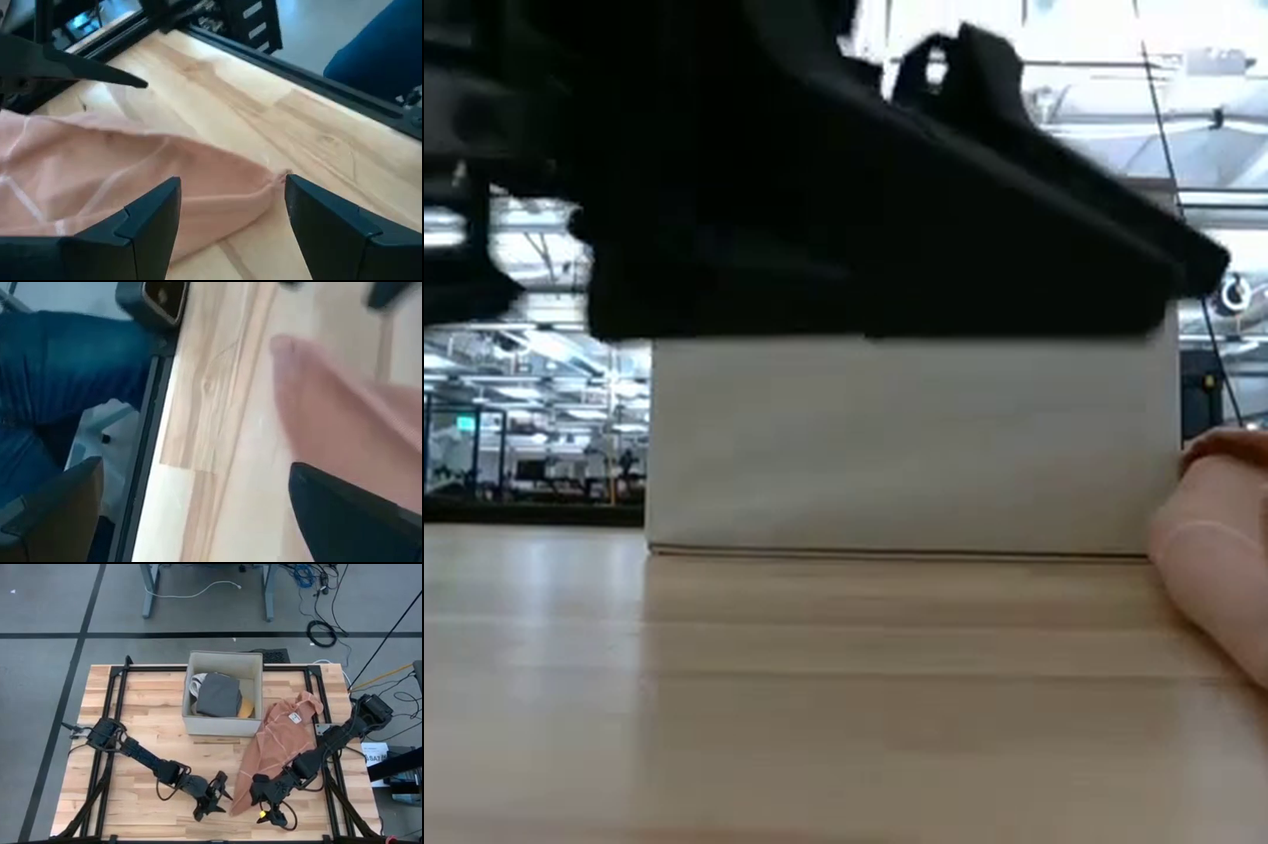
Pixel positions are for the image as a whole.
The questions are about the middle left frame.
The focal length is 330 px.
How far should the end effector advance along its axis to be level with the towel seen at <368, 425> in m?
0.066

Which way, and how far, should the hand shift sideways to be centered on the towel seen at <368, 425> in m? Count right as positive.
0.098

